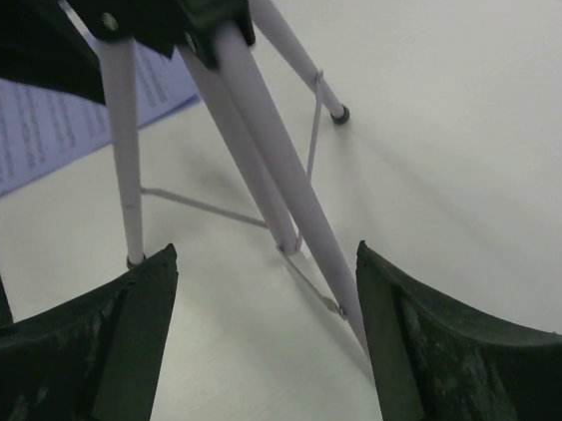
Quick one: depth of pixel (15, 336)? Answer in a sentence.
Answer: Pixel (15, 336) sits about 7.2cm away.
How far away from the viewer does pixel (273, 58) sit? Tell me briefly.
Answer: 48.6cm or so.
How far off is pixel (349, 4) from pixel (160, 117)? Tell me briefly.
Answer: Approximately 28.6cm.
